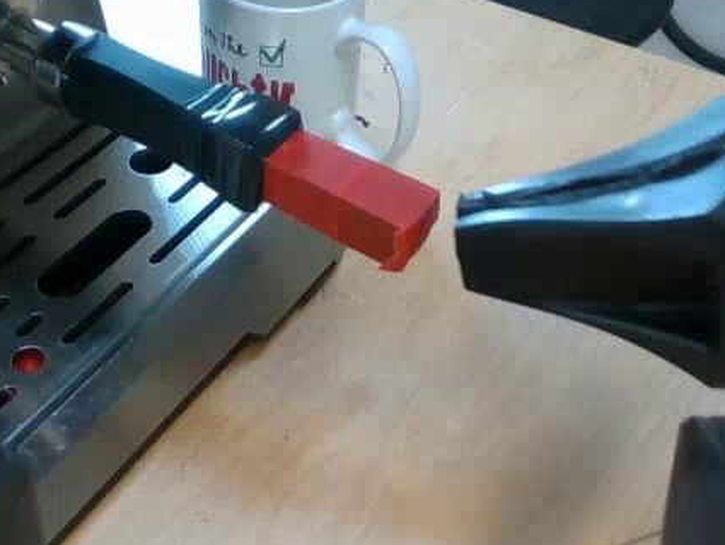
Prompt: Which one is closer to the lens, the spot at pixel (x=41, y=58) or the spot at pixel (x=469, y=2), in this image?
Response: The spot at pixel (x=41, y=58).

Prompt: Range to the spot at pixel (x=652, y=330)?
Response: 9.8 inches.

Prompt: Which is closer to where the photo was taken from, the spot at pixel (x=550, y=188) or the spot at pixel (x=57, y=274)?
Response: The spot at pixel (x=550, y=188).

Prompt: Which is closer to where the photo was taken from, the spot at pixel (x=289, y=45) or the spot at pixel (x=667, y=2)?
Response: The spot at pixel (x=289, y=45).

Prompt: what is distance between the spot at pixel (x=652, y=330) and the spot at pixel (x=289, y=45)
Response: 10.7 inches.

